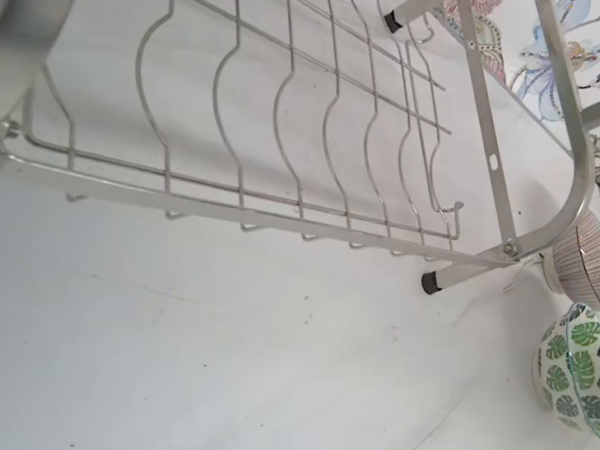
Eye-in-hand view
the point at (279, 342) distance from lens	32.5 cm
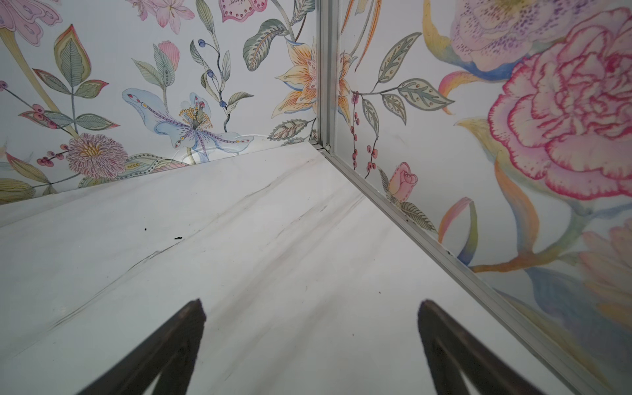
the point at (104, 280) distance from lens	23.5 cm
